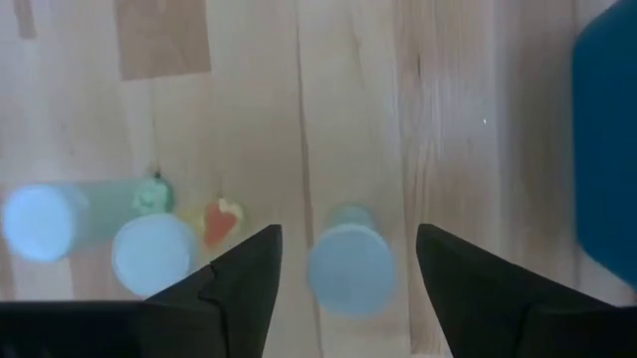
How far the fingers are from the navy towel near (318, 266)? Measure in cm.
No navy towel in this image
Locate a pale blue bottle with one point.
(350, 270)
